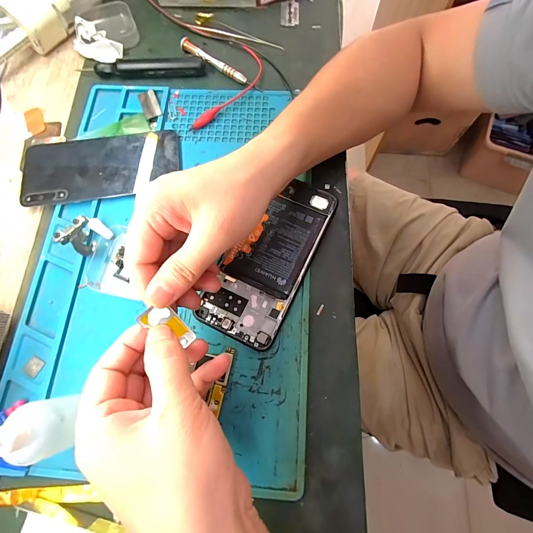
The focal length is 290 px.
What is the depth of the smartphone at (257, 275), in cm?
26.4
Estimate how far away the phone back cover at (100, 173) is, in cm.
29.8
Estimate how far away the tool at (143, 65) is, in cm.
33.2
